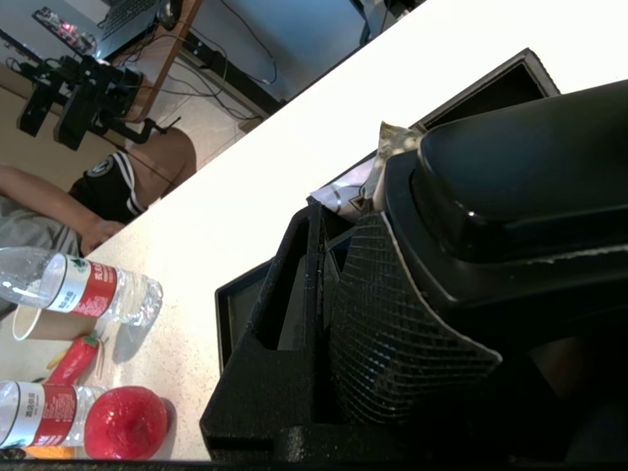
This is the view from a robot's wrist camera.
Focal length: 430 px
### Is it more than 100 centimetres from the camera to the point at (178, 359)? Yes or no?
no

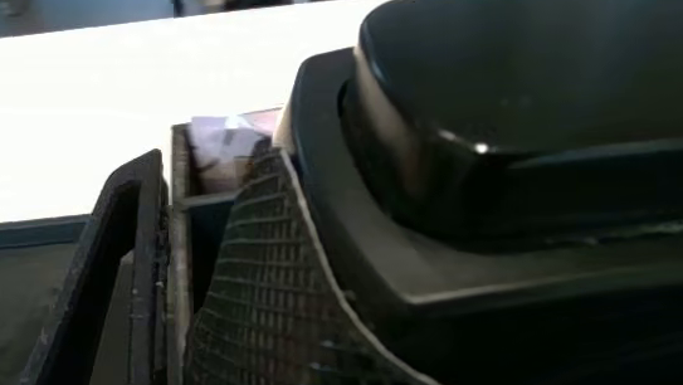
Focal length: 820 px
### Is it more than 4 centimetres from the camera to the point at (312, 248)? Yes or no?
yes

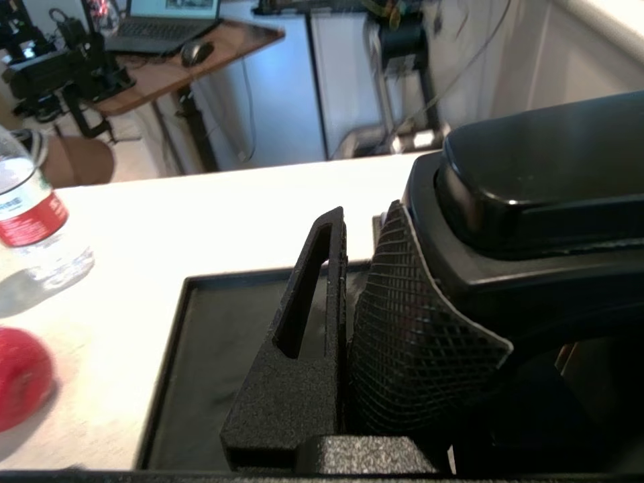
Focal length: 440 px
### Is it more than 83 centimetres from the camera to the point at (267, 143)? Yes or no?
yes

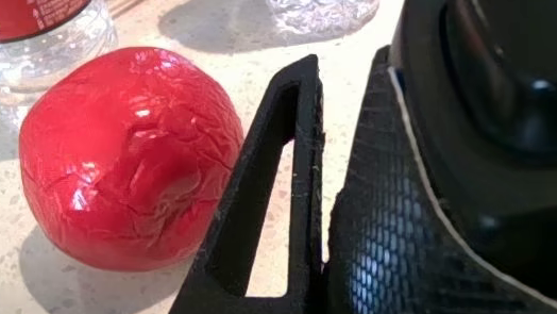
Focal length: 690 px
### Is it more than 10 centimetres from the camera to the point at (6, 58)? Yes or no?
yes

